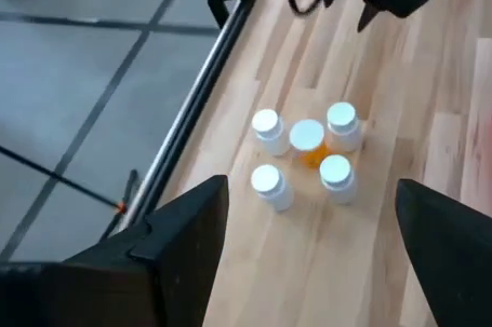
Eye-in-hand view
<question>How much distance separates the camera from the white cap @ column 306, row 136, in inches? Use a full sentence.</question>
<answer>The white cap @ column 306, row 136 has a depth from the camera of 17.5 inches.</answer>
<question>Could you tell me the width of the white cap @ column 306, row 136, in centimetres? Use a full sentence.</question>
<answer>The white cap @ column 306, row 136 measures 4.5 centimetres across.</answer>
